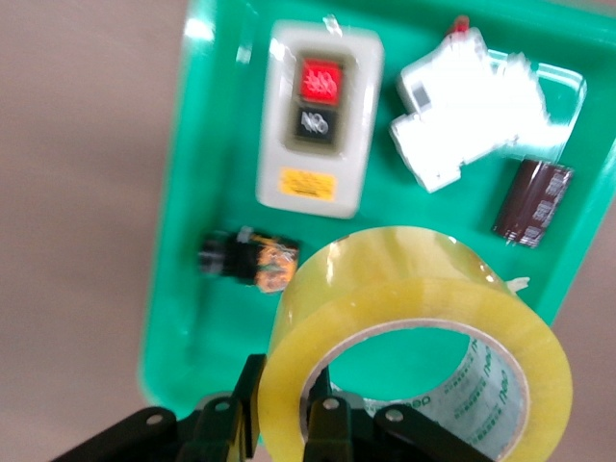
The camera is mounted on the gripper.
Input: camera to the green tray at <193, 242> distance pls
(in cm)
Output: 25.8 cm
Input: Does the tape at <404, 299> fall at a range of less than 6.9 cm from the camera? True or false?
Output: false
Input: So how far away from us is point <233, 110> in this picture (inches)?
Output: 9.7 in
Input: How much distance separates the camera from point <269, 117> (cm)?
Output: 19.9 cm
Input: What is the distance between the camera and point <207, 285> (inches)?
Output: 11.2 in
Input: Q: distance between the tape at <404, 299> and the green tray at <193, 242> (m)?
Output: 0.183 m
